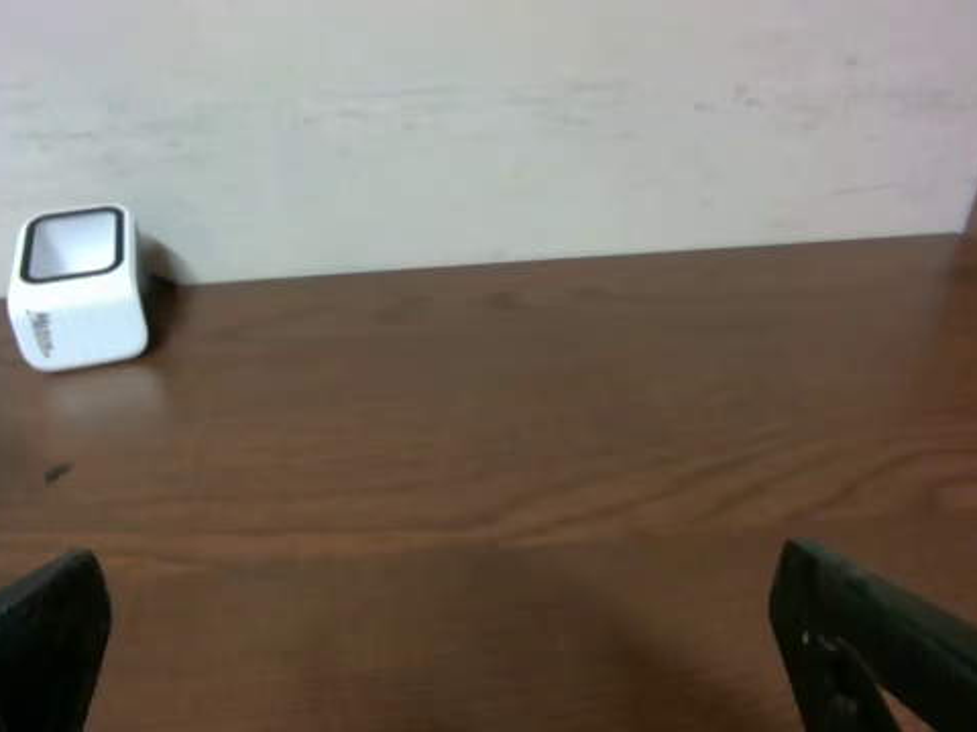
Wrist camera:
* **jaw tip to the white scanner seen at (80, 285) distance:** 45 centimetres
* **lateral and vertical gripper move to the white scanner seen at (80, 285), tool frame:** 25 centimetres to the left; 7 centimetres down
